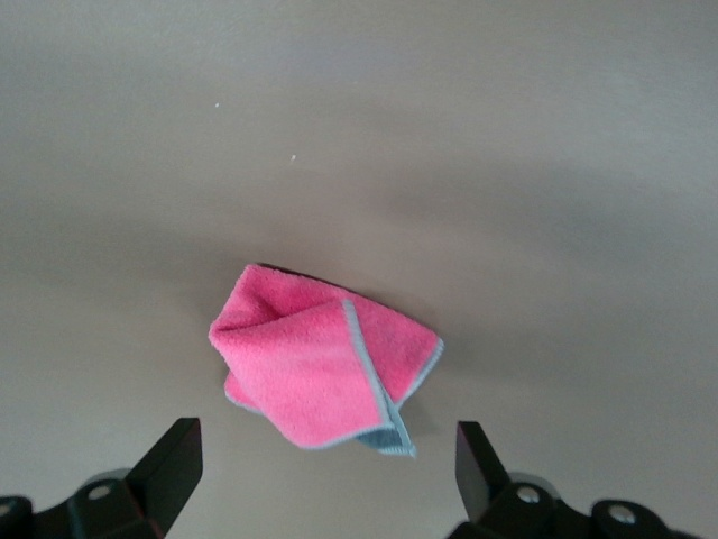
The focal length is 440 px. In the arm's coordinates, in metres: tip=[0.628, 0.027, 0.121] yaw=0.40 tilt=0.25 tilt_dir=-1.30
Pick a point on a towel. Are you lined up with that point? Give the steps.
Towel: pixel (322, 359)
Going straight down, the gripper lands at: (344, 334)
Error right in the picture ≈ -0.013 m
Error up in the picture ≈ -0.020 m
Picture right, in the arm's axes = (cos(yaw), sin(yaw)) = (cos(0.40), sin(0.40)) = (0.921, 0.389)
Picture up, in the arm's axes = (-sin(yaw), cos(yaw)) = (-0.389, 0.921)
Move = error right * picture right + error up * picture up = -0.013 * (0.921, 0.389) + (-0.020) * (-0.389, 0.921) = (-0.004, -0.023) m
New position = tip + move = (0.628, 0.027) + (-0.004, -0.023) = (0.624, 0.004) m
Length of the move = sqrt((-0.004)^2 + (-0.023)^2) = 0.023 m
Lined up (within 0.02 m)? 0.023 >= 0.02, so no
